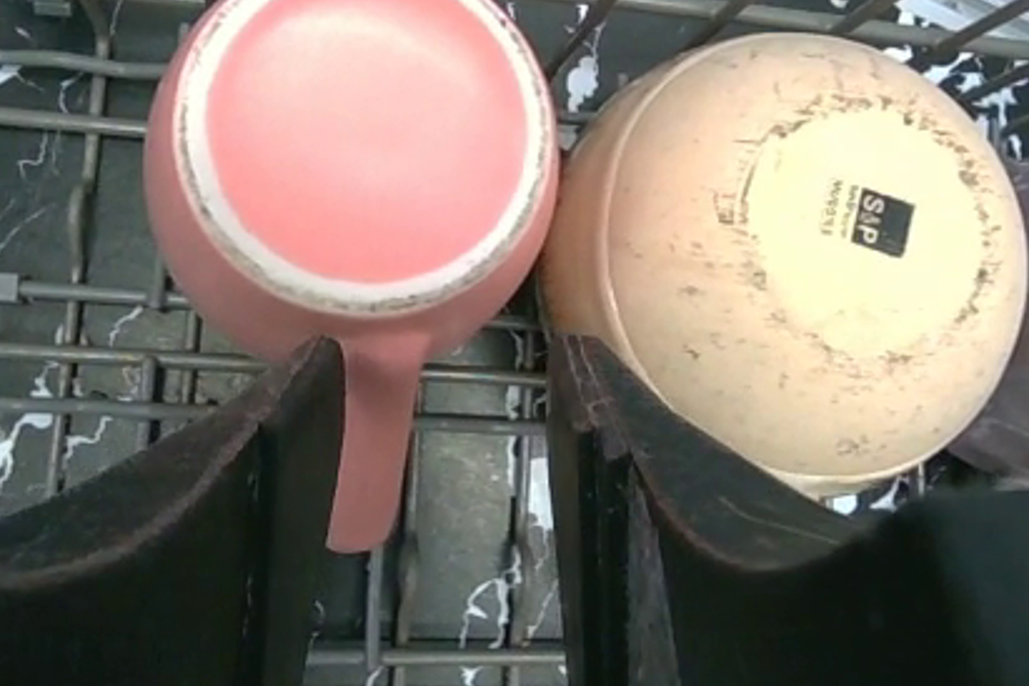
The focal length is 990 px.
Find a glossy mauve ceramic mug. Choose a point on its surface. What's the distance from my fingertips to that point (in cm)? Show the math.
Where the fingertips would meet: pixel (446, 353), depth ≈ 14.9 cm
Glossy mauve ceramic mug: pixel (356, 146), depth ≈ 14.9 cm
Ahead = object depth - fingertip depth = 14.9 - 14.9 = 0.0 cm
Right of the fingertips ≈ -1.4 cm
Down from the fingertips ≈ -3.1 cm
Straight-line distance = √(ahead² + right² + down²) = √(0.0² + (-1.4)² + (-3.1)²) = 3.4 cm
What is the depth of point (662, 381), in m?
0.186
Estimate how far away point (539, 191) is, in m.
0.154
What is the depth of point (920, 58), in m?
0.302
